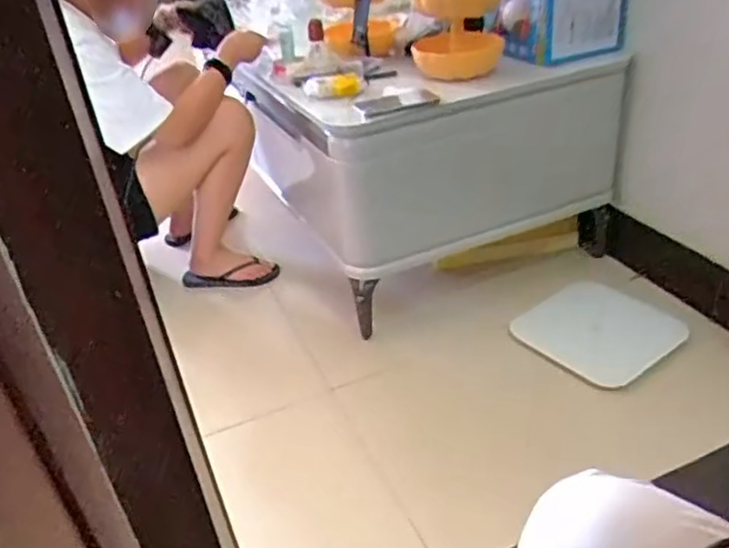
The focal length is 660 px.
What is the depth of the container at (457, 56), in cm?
141.2
